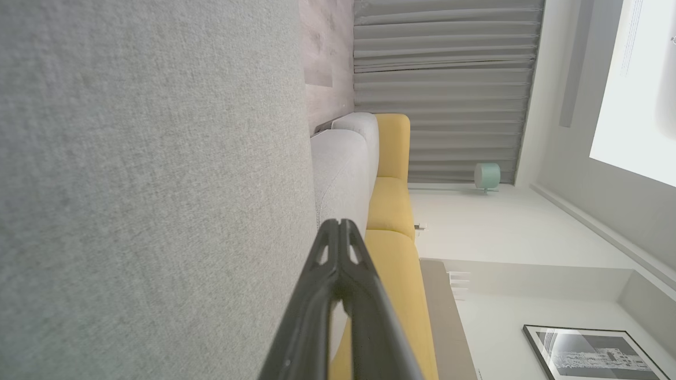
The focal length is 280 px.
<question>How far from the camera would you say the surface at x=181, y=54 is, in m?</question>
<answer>approx. 0.14 metres</answer>
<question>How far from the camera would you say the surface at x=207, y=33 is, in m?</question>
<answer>approx. 0.16 metres</answer>
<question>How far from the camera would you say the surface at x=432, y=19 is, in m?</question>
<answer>approx. 3.24 metres</answer>
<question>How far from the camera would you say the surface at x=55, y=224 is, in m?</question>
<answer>approx. 0.09 metres</answer>
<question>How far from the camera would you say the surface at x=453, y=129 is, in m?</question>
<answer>approx. 3.55 metres</answer>
